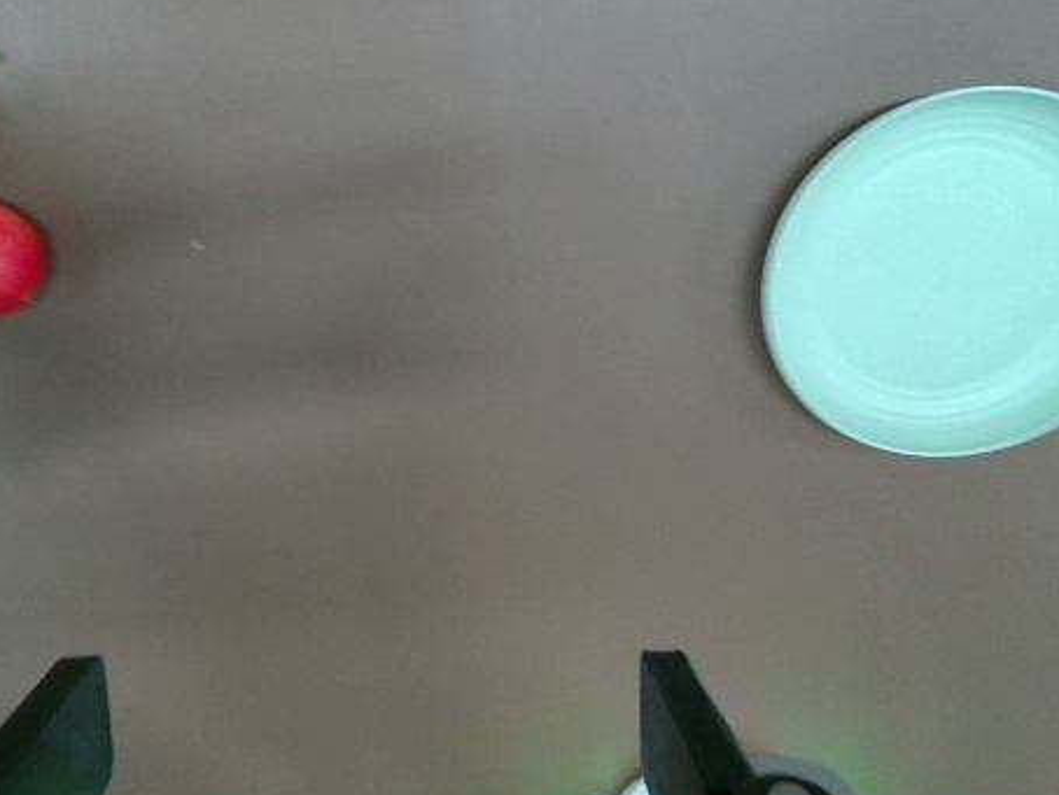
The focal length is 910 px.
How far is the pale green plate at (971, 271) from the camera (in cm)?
56.0
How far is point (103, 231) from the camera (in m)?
0.60
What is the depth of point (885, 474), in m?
0.60
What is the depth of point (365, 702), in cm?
70.8
